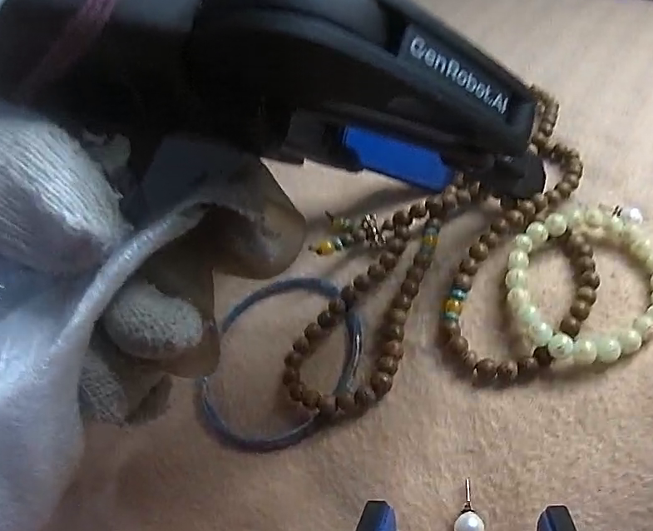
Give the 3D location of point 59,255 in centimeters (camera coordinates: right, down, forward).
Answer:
(-5.6, -0.5, 9.7)

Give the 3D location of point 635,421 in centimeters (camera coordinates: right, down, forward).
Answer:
(9.0, 4.4, 12.5)

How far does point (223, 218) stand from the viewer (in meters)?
0.122

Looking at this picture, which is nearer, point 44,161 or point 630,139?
point 44,161

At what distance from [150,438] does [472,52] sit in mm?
185

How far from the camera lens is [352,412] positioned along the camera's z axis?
16.7 centimetres

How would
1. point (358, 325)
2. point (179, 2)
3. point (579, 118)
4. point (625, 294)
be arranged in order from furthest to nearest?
point (579, 118) > point (358, 325) > point (625, 294) > point (179, 2)

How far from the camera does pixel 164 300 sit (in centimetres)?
11.1

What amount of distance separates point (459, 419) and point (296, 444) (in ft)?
0.188

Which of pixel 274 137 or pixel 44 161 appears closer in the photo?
pixel 44 161

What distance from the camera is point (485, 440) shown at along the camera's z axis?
0.142m

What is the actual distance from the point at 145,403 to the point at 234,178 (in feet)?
0.203

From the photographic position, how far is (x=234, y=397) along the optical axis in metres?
0.193

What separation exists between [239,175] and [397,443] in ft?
0.308

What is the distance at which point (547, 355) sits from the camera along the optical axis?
0.147 metres

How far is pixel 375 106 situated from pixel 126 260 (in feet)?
0.202

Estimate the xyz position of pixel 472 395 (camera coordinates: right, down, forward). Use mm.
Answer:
(46, 41, 153)

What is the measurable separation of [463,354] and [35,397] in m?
0.127

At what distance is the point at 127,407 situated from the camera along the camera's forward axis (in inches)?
4.74

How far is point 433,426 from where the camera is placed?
0.498 ft

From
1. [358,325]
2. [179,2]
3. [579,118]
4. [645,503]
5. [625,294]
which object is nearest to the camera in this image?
[179,2]

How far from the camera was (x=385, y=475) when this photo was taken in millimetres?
149

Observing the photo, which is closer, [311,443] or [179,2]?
[179,2]
